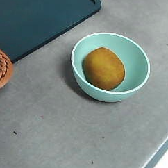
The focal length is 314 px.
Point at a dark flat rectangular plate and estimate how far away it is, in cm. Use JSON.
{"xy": [29, 10], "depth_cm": 59.0}
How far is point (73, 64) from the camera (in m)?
0.463
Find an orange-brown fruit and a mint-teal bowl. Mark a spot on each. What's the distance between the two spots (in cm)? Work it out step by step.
Orange-brown fruit: at (103, 68), depth ≈ 47.5 cm
Mint-teal bowl: at (138, 69), depth ≈ 49.9 cm
Offset in the image plane ≈ 5.6 cm
Depth offset = 49.9 - 47.5 = 2.4 cm
Total distance = √(offset in the image plane² + depth offset²) = √(5.6² + 2.4²) = 6.1 cm
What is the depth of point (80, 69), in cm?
50.2
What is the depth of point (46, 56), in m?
0.529
